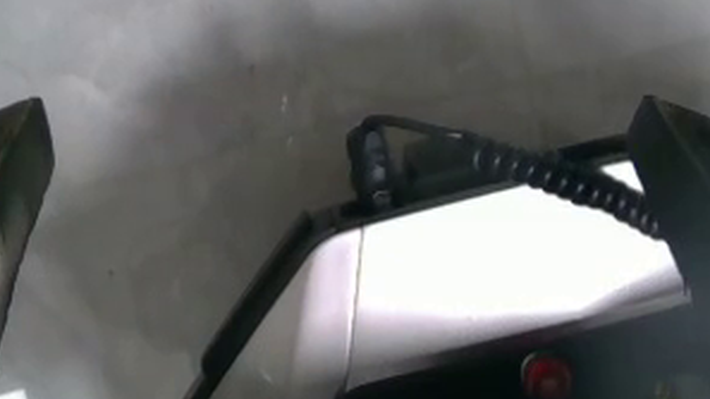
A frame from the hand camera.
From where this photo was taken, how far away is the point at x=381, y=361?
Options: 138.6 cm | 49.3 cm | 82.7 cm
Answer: 49.3 cm
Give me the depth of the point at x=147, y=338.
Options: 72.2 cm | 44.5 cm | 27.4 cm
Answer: 72.2 cm
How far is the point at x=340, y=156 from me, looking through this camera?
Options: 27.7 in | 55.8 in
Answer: 27.7 in
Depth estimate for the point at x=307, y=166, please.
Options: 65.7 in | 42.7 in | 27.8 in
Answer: 27.8 in
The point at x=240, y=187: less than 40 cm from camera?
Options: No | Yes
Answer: No
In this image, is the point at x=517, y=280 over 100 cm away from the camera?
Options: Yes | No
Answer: No
